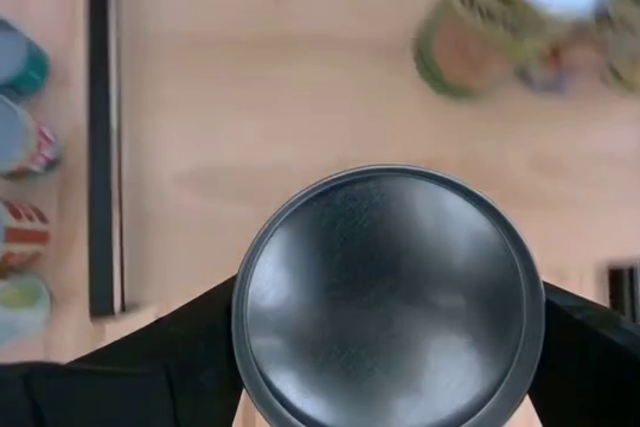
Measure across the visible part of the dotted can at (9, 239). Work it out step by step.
Real size: about 5.7 cm
Edge pixels: (9, 201), (9, 269)
Size in pixels = 269 - 201 = 68 px
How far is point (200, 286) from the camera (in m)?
0.22
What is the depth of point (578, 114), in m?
0.28
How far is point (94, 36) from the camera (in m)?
0.20
